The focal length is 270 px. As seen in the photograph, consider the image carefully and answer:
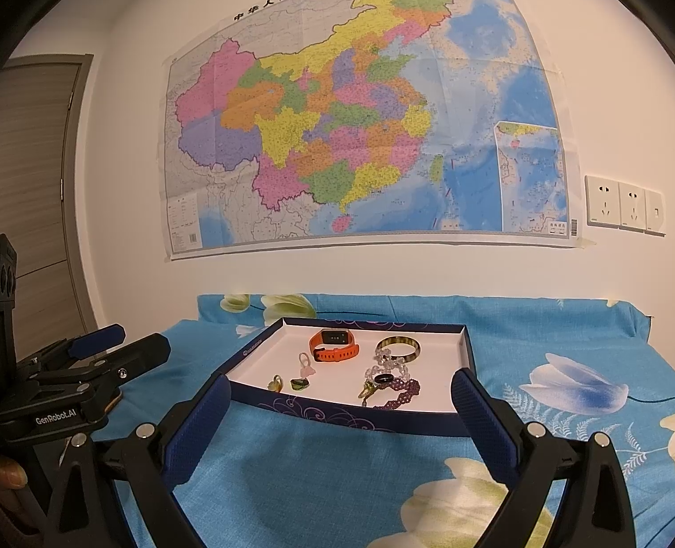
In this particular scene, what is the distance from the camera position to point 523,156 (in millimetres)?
342

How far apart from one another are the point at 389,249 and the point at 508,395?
30.1 cm

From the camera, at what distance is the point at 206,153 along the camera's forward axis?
54.1 centimetres

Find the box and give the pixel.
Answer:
(338,417)

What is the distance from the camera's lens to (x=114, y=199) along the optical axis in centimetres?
73.0

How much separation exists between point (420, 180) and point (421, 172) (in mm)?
13

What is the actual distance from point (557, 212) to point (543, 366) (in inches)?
10.16

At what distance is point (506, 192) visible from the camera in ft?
1.209

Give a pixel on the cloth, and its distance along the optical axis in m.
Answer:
[338, 488], 0.164 m

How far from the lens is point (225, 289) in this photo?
0.607 m

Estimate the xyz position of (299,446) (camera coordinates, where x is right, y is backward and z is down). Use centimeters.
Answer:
(-3.6, -21.4, 15.9)

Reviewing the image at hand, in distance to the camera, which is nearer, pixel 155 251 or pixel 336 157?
pixel 336 157

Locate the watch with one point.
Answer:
[333,345]

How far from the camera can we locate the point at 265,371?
0.343 metres

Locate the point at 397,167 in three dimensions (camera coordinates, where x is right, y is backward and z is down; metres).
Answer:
(0.097, -0.420, -0.178)

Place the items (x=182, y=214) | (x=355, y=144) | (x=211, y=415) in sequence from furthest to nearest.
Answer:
(x=182, y=214) > (x=355, y=144) > (x=211, y=415)

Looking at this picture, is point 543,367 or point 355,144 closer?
point 543,367

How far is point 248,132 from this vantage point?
49.4 cm

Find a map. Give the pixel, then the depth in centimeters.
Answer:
(365, 124), 41.6 centimeters

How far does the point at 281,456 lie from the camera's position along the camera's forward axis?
20.1cm

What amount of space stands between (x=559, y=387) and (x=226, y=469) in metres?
0.366
